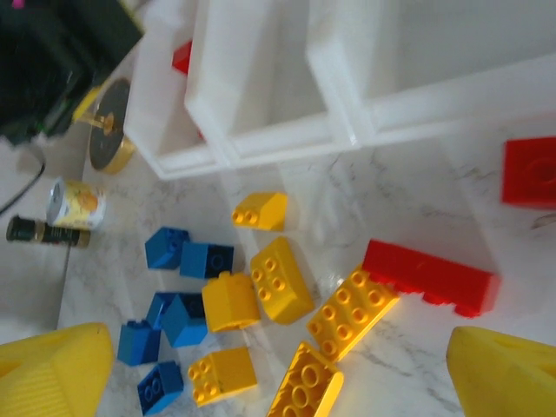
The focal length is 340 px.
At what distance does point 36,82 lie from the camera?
0.190 meters

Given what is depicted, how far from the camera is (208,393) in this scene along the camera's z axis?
0.252m

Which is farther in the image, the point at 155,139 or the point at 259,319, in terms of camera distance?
the point at 155,139

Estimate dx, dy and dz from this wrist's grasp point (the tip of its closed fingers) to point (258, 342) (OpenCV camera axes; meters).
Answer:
(-0.017, 0.073, 0.190)

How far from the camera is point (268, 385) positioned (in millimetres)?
268

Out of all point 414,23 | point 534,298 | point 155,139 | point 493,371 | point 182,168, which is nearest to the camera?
point 493,371

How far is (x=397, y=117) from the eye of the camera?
191mm

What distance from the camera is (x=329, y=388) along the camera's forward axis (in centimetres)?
21.1

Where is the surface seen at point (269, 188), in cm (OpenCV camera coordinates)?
(-0.7, -2.0, 30.4)

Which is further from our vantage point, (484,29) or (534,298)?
(484,29)

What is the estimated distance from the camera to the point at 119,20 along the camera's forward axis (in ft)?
0.694

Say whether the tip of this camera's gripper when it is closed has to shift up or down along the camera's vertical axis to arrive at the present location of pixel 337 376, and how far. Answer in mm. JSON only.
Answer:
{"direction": "down", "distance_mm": 66}

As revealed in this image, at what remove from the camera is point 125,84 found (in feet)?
1.701

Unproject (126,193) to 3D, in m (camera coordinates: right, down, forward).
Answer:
(-0.222, -0.026, 0.499)

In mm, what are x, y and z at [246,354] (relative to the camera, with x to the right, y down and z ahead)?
(-26, 120, 286)

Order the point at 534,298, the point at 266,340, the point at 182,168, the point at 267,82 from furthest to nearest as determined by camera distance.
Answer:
the point at 182,168
the point at 267,82
the point at 266,340
the point at 534,298

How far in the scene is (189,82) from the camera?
270mm

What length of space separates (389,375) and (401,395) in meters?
0.012

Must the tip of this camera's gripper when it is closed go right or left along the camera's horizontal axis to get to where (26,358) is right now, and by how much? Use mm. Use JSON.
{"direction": "left", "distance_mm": 53}

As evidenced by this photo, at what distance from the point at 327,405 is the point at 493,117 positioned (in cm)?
19.3

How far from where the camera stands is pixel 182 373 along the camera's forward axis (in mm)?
342

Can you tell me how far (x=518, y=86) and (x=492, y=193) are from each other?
59 mm

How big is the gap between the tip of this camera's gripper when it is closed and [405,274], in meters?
0.111

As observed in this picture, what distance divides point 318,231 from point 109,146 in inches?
15.90

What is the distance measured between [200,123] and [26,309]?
1.902ft

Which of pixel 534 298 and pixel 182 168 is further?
pixel 182 168

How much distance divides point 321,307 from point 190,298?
0.440 feet
